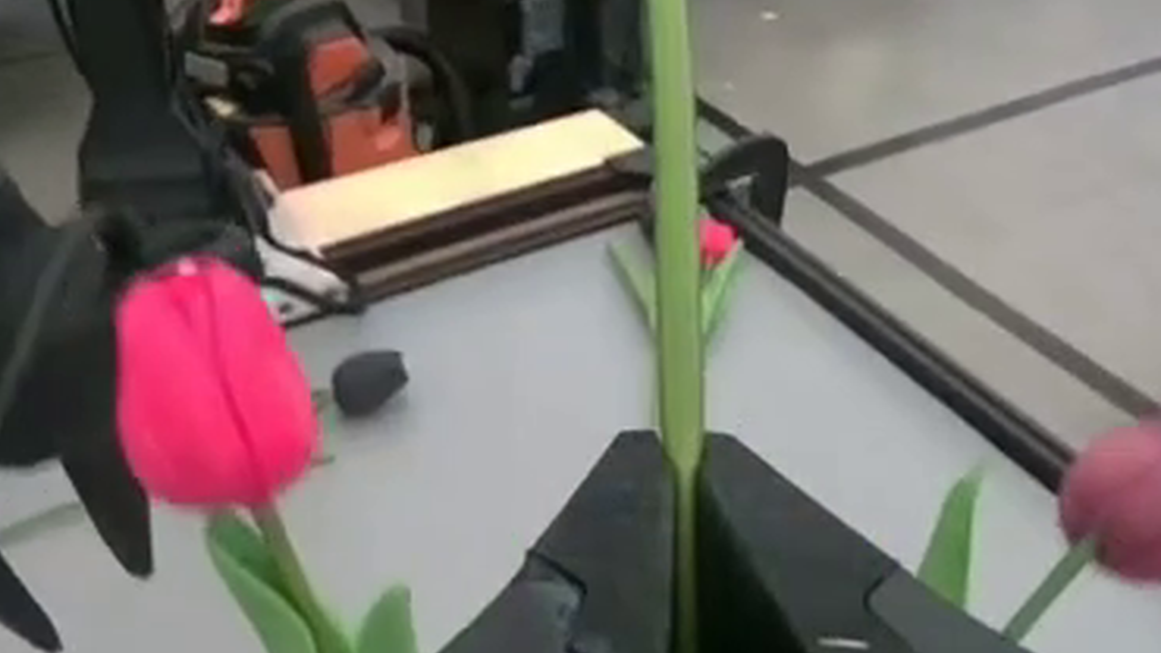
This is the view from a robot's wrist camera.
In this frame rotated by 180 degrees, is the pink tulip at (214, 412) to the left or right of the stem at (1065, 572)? right
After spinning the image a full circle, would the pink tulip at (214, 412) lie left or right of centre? left
